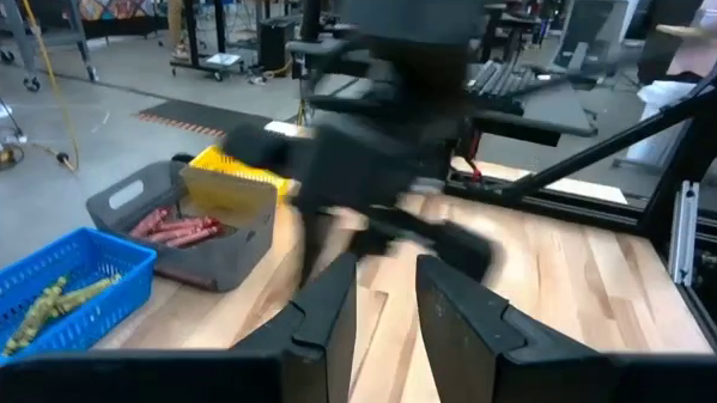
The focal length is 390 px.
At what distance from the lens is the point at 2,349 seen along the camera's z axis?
13.84 inches

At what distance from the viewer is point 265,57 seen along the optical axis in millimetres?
4134

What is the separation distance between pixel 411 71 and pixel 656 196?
583 mm

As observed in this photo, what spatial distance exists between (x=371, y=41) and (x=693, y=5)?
425.5 centimetres

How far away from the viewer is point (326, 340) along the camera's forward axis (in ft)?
0.20

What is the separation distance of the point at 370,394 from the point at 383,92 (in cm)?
27.3

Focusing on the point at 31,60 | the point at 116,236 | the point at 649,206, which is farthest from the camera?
the point at 31,60

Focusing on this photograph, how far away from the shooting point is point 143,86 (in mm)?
3681

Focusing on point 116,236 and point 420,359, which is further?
point 116,236

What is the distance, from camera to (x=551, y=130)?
89.3cm

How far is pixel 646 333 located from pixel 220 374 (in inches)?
21.87

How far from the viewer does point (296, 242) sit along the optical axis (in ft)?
1.77

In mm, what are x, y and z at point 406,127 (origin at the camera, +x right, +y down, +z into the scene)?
(28, -43, 225)

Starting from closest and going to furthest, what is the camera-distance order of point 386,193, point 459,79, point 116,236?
point 386,193
point 459,79
point 116,236

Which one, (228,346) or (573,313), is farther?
(573,313)

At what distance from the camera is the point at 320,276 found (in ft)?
0.29

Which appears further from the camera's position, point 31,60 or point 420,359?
point 31,60

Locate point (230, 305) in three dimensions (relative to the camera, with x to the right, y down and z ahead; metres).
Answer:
(-0.144, 0.117, 0.432)

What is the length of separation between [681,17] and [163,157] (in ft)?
13.71

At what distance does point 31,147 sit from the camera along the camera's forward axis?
2.48 meters

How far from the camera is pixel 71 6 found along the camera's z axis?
349.2 centimetres

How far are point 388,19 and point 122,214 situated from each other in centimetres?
45.9

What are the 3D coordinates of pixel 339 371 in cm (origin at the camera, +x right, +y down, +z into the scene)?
(-0.3, 3.0, 6.9)
